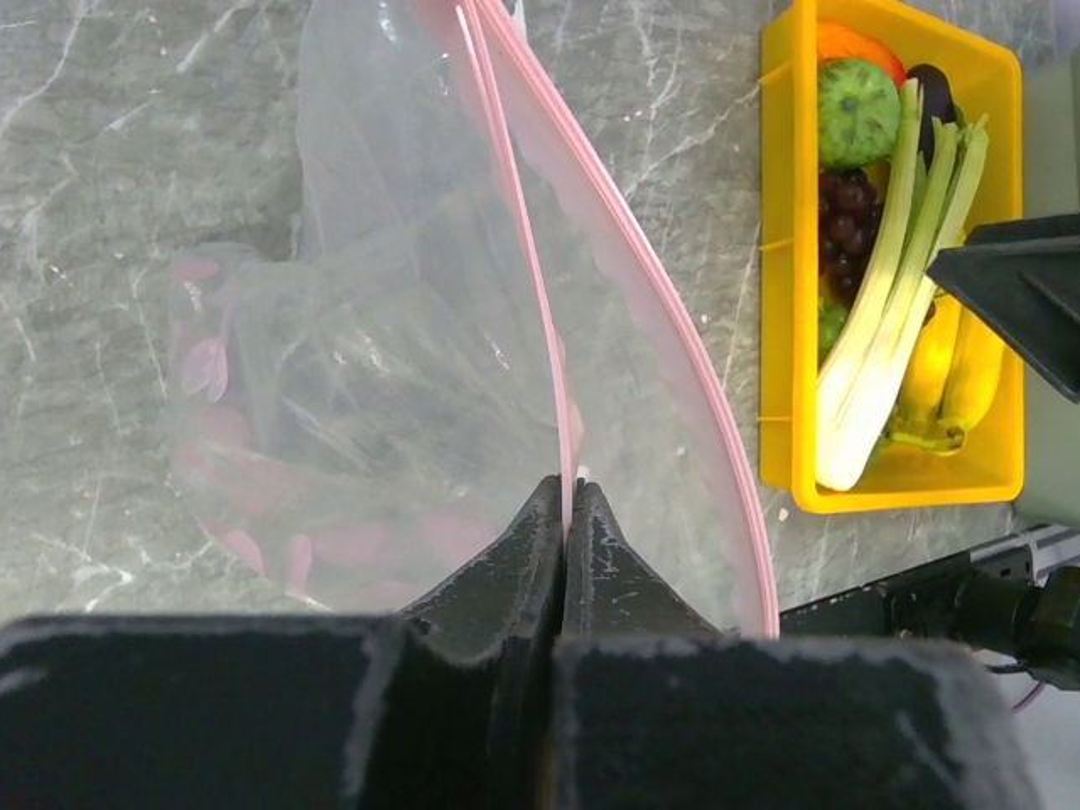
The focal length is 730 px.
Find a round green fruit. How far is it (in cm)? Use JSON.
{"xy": [861, 110], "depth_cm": 48.3}
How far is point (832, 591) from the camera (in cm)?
57.4
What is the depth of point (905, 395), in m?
0.573
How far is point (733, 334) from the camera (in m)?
0.529
